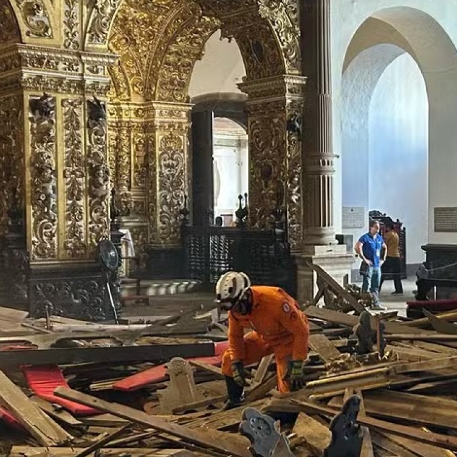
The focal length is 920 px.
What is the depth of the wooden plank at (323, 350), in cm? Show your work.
Edges: (310, 335), (336, 359)
Physical size ≈ 29.1 cm
Size in pixels = √((336 - 310)² + (359 - 335)²) = 35 px
Distance from the camera = focal length × physical size / size in pixels = 920 × 29.1 / 35 = 764.9 cm
